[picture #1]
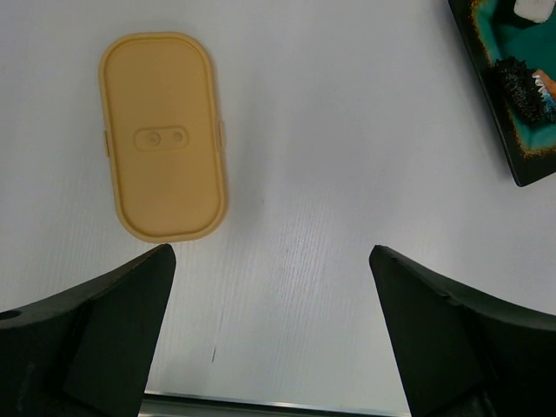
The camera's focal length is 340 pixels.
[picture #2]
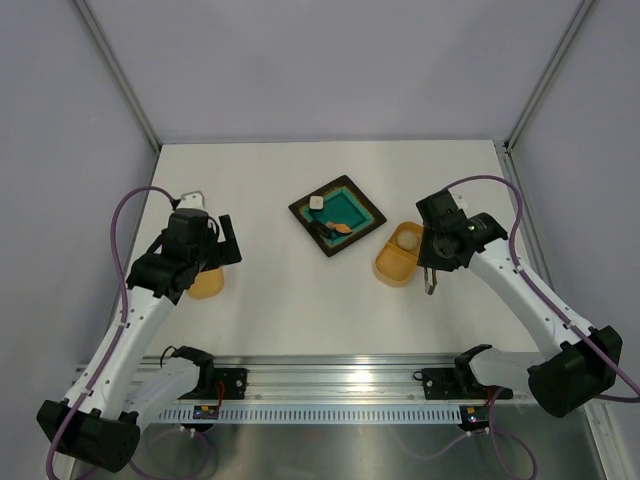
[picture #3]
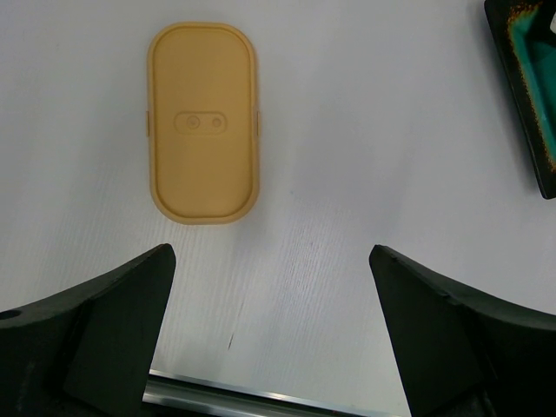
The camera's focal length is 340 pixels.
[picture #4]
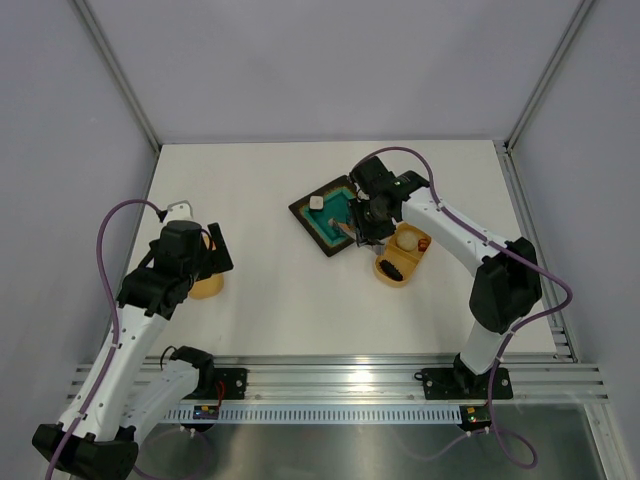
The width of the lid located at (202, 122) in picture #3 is 10cm.
